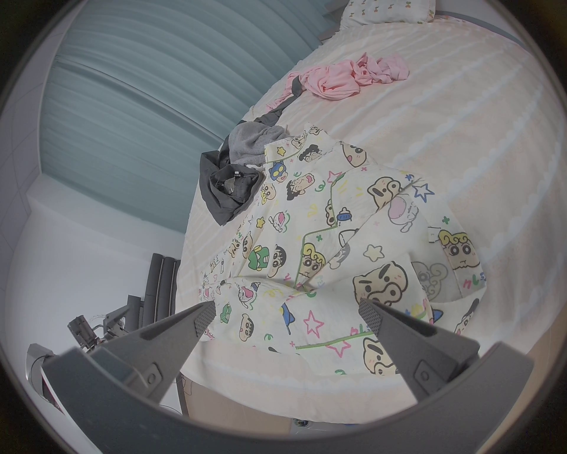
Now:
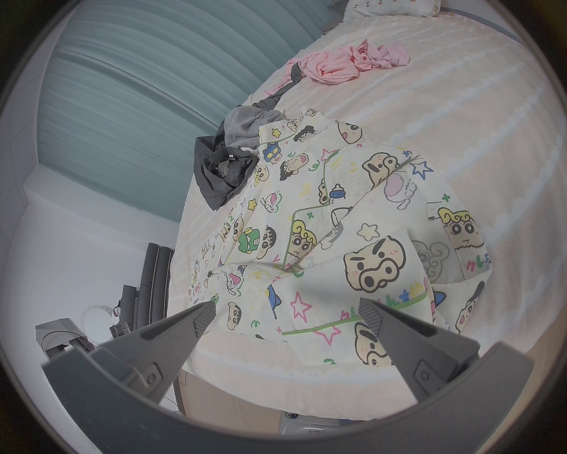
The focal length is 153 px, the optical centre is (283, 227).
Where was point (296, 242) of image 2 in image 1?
[306, 263]
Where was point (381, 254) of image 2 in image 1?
[386, 278]
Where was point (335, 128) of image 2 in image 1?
[340, 150]
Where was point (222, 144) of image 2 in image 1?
[227, 160]
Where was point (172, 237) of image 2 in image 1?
[177, 247]
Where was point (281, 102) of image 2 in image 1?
[283, 116]
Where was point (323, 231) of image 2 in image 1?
[331, 252]
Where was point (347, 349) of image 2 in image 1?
[356, 360]
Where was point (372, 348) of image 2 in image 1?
[378, 360]
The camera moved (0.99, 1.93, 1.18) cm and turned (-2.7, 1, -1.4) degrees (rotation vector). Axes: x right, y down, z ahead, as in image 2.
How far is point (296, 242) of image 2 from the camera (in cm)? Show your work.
In image 1: (306, 263)
Lens distortion: small
Corrected for the turn = (306, 263) rotated by (2.7, -1, 1.4) degrees = (302, 256)
Shift in y = 256 - 242 = 14 px
Pixels from centre = 256 - 227 = 29 px
Depth = (focal length * move down - pixels from centre * move ahead) / shift = (153 * 1.93 - 29 * 1.18) / 14 = (295.29 - 34.22) / 14 = 261.07 / 14 = 18.6 cm
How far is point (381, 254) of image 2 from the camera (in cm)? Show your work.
In image 1: (386, 278)
Lens distortion: too large to triangulate
Depth ~ 10.3 cm
